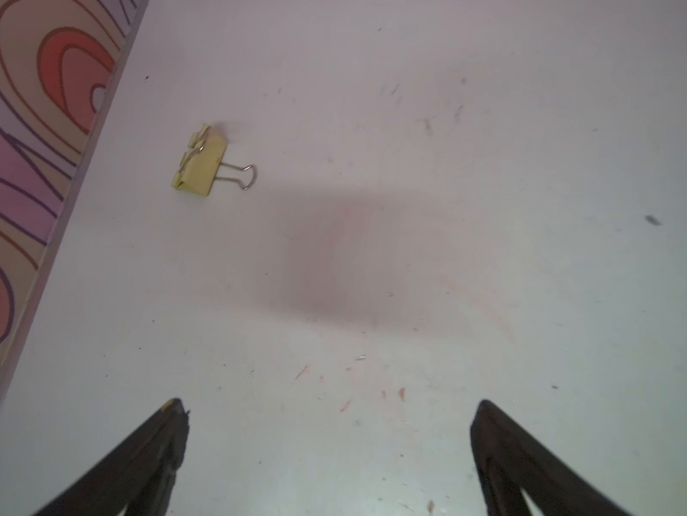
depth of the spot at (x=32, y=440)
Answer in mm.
203
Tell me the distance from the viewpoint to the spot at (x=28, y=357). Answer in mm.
219
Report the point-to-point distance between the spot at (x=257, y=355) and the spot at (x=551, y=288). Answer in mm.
215
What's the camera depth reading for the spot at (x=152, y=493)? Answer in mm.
77
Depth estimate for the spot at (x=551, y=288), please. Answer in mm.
213
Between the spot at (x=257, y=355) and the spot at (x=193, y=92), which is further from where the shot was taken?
spot at (x=193, y=92)
